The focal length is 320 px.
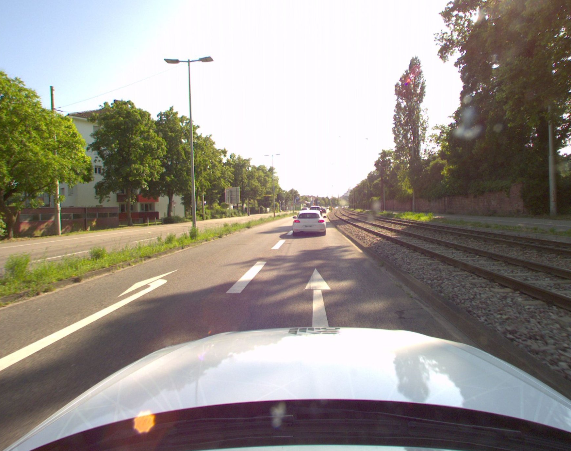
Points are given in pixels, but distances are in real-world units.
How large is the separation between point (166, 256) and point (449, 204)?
31.6 metres

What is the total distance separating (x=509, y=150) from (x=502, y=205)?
4110mm

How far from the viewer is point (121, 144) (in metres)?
31.4

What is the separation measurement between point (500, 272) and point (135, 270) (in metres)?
7.92

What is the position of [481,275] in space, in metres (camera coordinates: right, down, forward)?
(3.56, 0.90, 5.53)

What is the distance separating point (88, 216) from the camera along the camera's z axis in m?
31.0

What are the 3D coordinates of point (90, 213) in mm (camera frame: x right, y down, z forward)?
(-20494, -1362, 35381)

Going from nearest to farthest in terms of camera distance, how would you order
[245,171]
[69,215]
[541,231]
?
[541,231], [69,215], [245,171]

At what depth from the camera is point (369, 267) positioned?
7.42 meters

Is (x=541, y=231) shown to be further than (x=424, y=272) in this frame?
Yes

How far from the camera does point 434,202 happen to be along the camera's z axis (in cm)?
3799

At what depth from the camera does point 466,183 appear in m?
26.5

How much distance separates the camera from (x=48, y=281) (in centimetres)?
645

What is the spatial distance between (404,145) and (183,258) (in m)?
45.6

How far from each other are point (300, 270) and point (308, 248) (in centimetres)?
402

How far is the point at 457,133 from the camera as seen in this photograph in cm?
2782

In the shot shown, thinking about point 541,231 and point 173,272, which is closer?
point 173,272

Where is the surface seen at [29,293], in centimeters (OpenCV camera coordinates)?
(-450, 118, 609)

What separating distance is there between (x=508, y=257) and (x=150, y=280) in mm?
8104

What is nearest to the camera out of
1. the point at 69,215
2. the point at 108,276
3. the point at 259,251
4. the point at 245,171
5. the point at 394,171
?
the point at 108,276

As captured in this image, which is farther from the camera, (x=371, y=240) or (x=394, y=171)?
(x=394, y=171)

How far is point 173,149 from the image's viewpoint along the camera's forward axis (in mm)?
37703

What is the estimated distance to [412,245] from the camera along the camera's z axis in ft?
31.1
